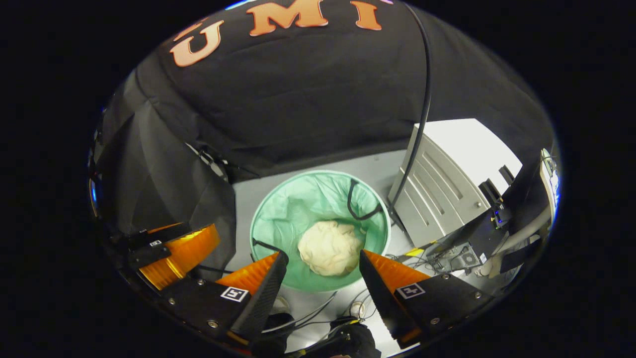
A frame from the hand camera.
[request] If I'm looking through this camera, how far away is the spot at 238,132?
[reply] 814 mm
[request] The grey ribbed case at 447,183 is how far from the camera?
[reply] 423 mm
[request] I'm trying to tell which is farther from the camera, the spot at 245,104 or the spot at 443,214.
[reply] The spot at 245,104
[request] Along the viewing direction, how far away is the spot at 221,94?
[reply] 594 mm
